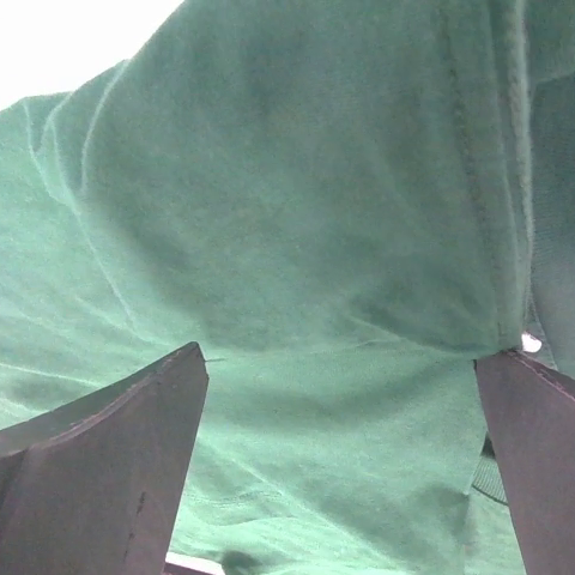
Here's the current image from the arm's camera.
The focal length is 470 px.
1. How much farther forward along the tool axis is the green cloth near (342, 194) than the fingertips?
1.0 cm
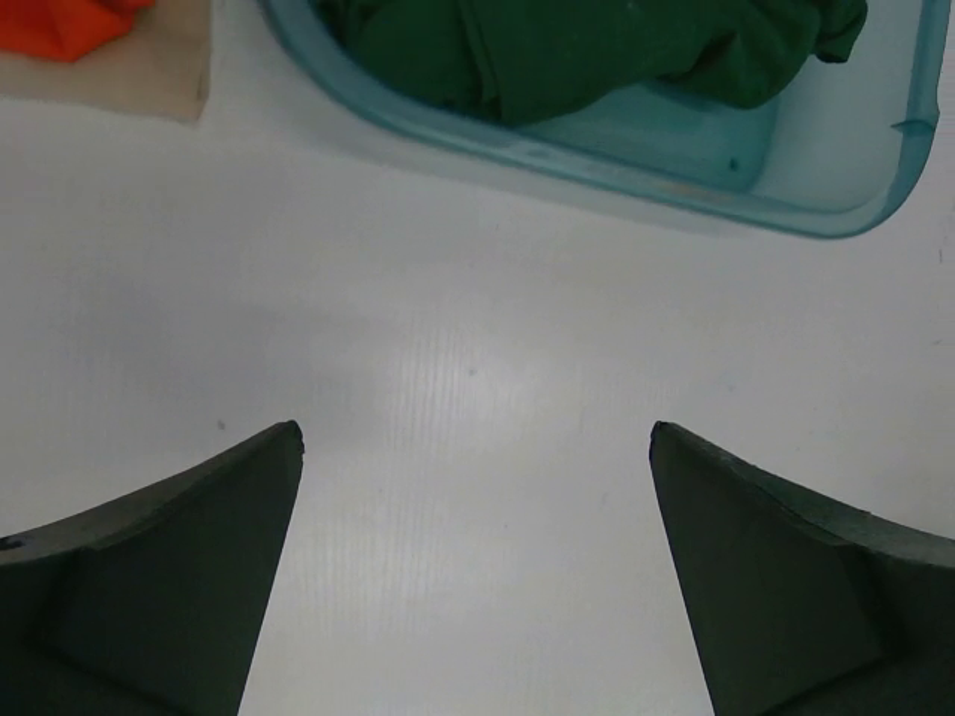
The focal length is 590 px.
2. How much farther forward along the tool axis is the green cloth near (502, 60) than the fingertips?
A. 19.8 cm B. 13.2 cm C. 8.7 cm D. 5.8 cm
A
